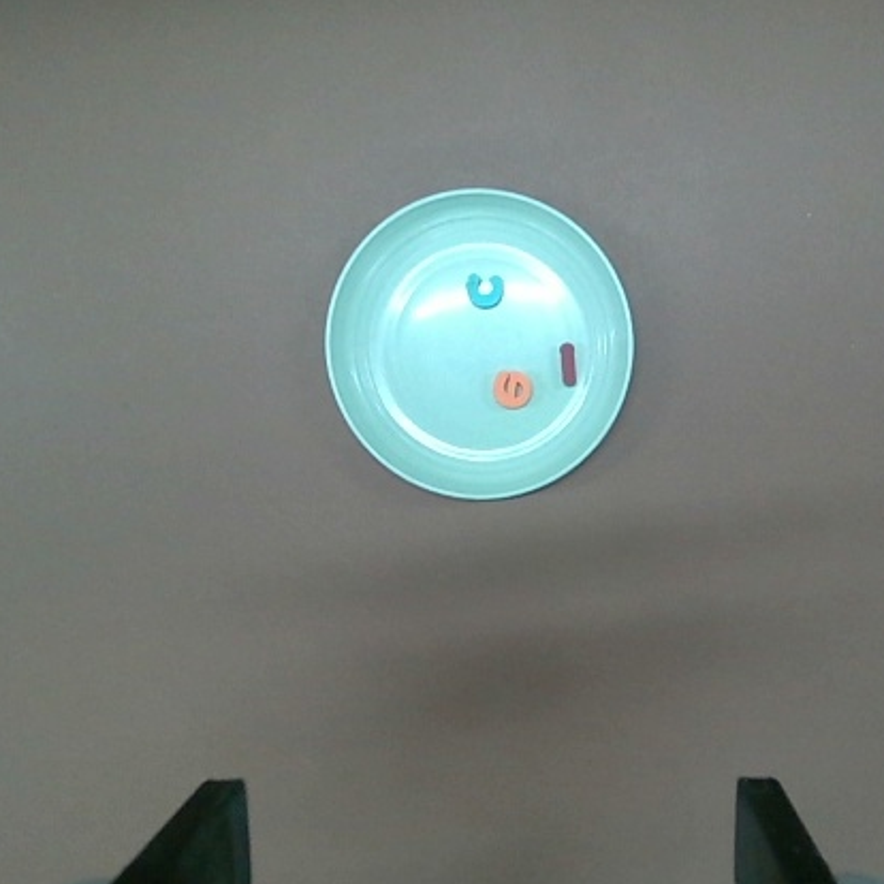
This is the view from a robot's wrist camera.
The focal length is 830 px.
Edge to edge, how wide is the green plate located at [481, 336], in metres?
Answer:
That'd be about 0.199 metres.
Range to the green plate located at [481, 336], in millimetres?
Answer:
551 millimetres from the camera.
